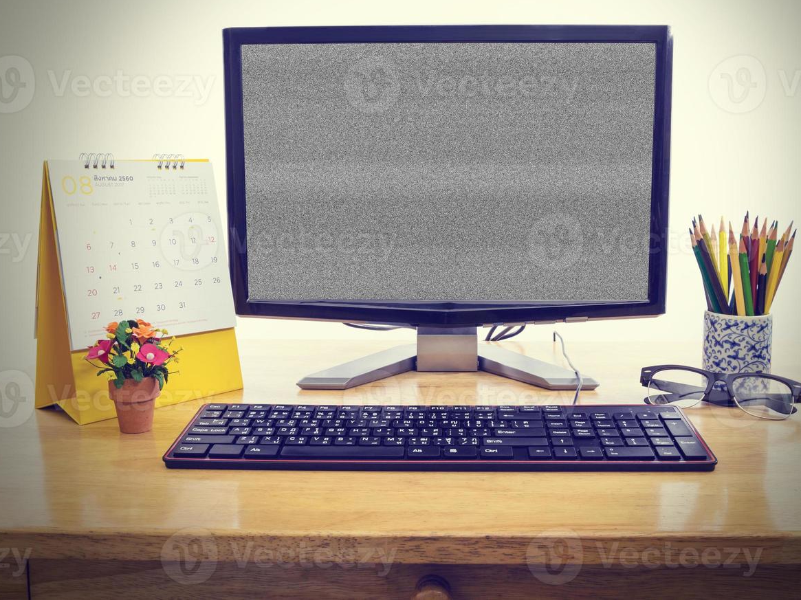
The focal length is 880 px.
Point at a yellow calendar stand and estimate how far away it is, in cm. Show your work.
Pixel: (81, 377)
Opposite edges: (36, 308), (236, 389)
Span in the image = √((236 − 36)² + (389 − 308)²) = 216 px
Real span ≈ 19.1 cm
Distance from the camera = focal length × real span / span in the image = 880 × 19.1 / 216 = 77.8 cm
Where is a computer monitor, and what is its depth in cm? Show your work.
Pixel: (447, 177)
Opposite edges: (229, 180), (666, 174)
Span in the image = √((666 − 229)² + (180 − 174)²) = 437 px
Real span ≈ 42.7 cm
Distance from the camera = focal length × real span / span in the image = 880 × 42.7 / 437 = 86.0 cm
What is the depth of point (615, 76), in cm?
85.3
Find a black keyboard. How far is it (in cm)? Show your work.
Pixel: (439, 440)
Opposite edges: (180, 440), (705, 443)
Span in the image = √((705 − 180)² + (443 − 440)²) = 525 px
Real span ≈ 41.4 cm
Distance from the camera = focal length × real span / span in the image = 880 × 41.4 / 525 = 69.4 cm
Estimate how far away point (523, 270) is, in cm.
87.5
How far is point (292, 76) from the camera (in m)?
0.858
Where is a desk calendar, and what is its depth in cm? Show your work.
Pixel: (131, 274)
Opposite edges: (113, 413), (127, 161)
Span in the image = √((127 − 113)² + (413 − 161)²) = 252 px
Real span ≈ 23.5 cm
Distance from the camera = focal length × real span / span in the image = 880 × 23.5 / 252 = 82.1 cm
